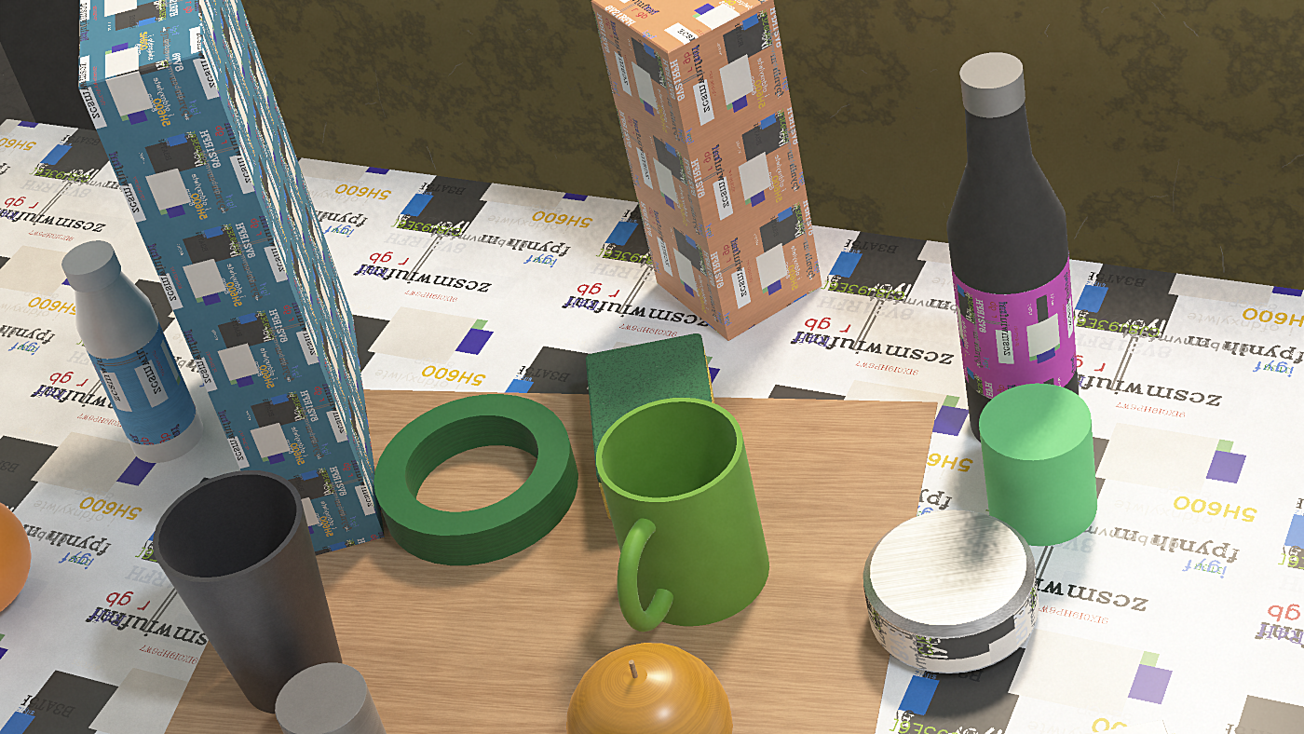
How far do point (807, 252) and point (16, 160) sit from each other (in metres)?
0.626

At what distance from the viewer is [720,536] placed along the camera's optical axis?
111.2 centimetres

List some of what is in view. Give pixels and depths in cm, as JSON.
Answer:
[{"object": "bottle", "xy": [1008, 247], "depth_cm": 110.5}, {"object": "box", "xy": [236, 245], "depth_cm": 109.7}]

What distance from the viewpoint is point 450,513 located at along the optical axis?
1.208 meters

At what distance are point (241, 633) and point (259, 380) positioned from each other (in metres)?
0.135

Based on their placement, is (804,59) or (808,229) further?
(804,59)

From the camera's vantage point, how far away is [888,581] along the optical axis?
1.099 meters

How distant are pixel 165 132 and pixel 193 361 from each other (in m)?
0.362

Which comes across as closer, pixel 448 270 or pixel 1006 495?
pixel 1006 495

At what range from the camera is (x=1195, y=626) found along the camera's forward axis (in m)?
1.090

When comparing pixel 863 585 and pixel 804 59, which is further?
pixel 804 59

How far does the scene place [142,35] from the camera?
1.049m

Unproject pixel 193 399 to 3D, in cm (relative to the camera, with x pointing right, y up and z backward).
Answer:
(-28.1, -2.0, -136.2)

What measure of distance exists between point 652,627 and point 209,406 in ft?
1.231

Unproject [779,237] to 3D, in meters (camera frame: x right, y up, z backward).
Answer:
(0.074, 0.075, -1.292)

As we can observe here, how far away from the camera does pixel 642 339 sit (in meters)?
1.327

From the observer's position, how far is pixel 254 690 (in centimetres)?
114.2

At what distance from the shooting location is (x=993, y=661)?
1087mm
